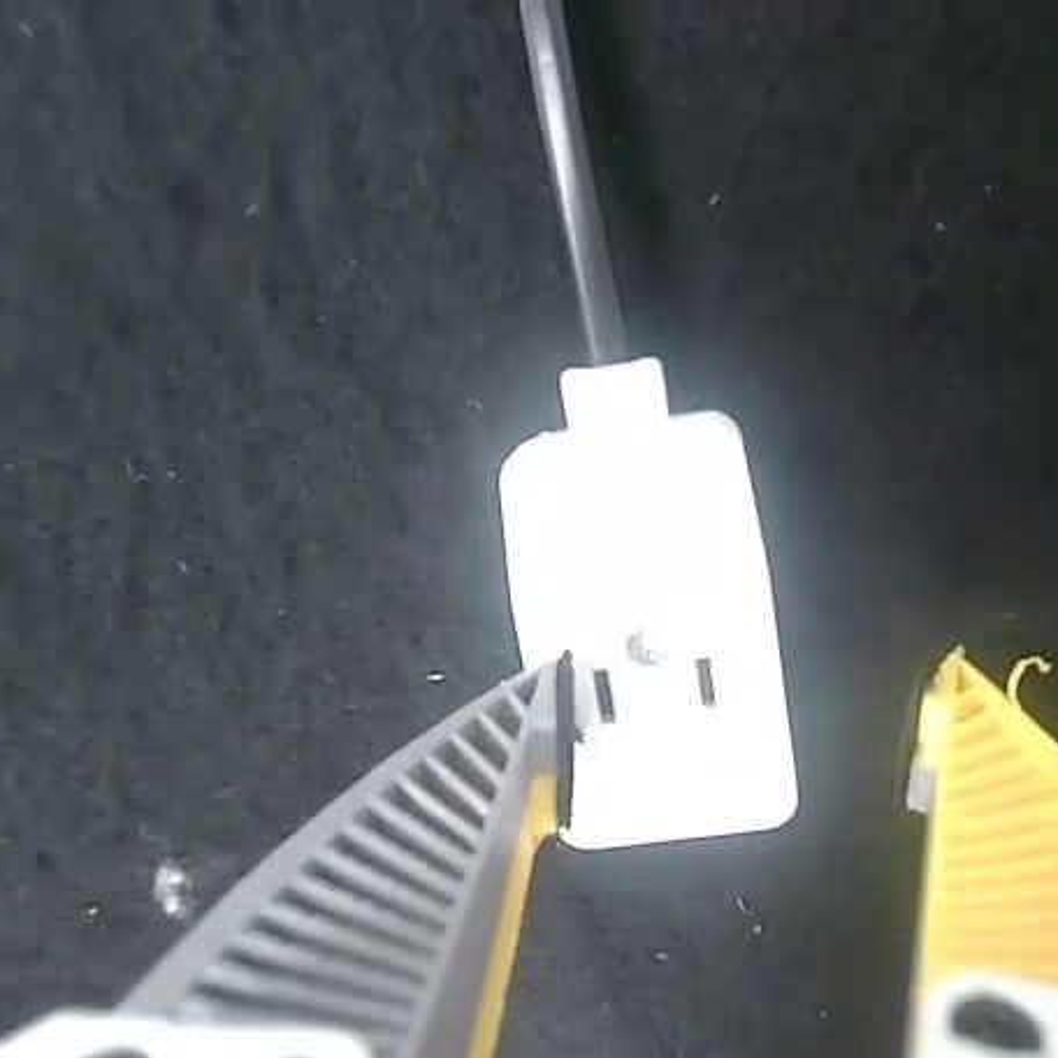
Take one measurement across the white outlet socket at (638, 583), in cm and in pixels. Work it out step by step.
True size ≈ 5.8 cm
Edge pixels: (606, 366), (677, 839)
Size in the image = sqrt((677 - 606)^2 + (839 - 366)^2) = 478 px
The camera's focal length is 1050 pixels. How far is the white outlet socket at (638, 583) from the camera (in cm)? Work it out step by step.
Distance = focal length * true size / size in the image = 1050 * 5.8 / 478 = 12.7 cm
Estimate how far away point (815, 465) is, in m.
0.14
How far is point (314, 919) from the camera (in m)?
0.09
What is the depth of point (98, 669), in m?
0.15
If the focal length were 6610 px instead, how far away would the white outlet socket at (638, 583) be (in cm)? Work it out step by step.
Distance = focal length * true size / size in the image = 6610 * 5.8 / 478 = 80.2 cm
